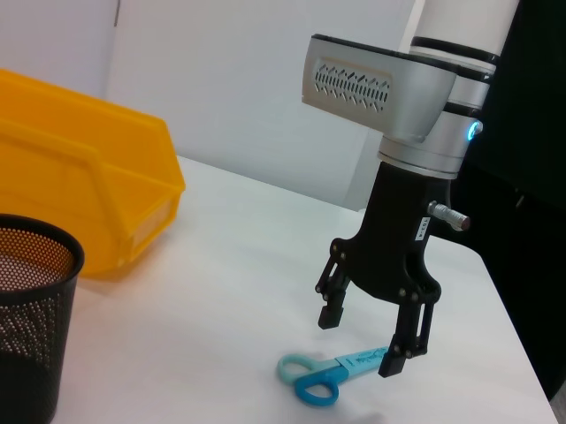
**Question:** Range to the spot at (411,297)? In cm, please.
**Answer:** 34.4 cm

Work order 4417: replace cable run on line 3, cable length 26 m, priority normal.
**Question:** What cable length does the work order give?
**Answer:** 26 m

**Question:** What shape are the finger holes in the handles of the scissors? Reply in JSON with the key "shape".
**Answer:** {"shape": "rounded loops"}

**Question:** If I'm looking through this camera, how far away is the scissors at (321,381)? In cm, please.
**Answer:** 40.2 cm

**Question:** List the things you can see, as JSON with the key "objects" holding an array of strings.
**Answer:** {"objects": ["robot arm", "black gripper", "scissors", "yellow bin", "black mesh container", "white table"]}

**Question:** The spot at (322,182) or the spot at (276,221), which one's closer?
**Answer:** the spot at (276,221)

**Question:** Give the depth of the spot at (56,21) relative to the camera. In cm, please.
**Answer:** 62.0 cm

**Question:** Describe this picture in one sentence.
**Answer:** A robot arm with a black two-fingered gripper hangs over a pair of blue scissors on a white table, with a yellow bin and a black mesh container to the left.

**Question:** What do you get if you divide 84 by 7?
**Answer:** Dividing 84 by 7 gives 12.

